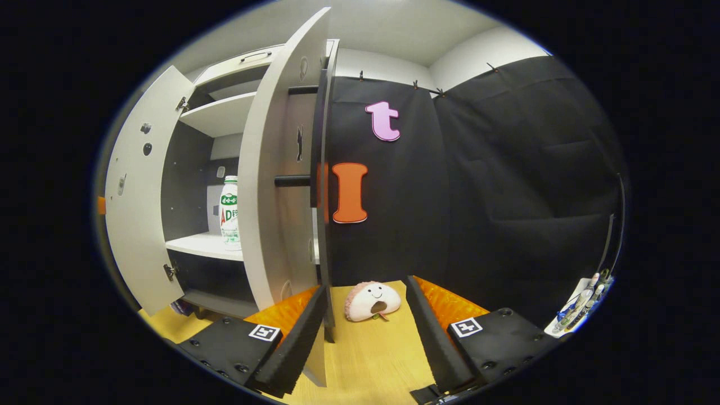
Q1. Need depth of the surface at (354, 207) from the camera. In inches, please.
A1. ~35.0 inches

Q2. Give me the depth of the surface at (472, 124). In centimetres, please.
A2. ~82.0 centimetres

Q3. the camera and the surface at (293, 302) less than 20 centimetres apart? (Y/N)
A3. Y

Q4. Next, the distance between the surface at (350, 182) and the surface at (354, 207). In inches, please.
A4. ~5.6 inches

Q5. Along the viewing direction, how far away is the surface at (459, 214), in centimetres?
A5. ~93.9 centimetres

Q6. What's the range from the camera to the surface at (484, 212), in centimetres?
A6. ~80.4 centimetres

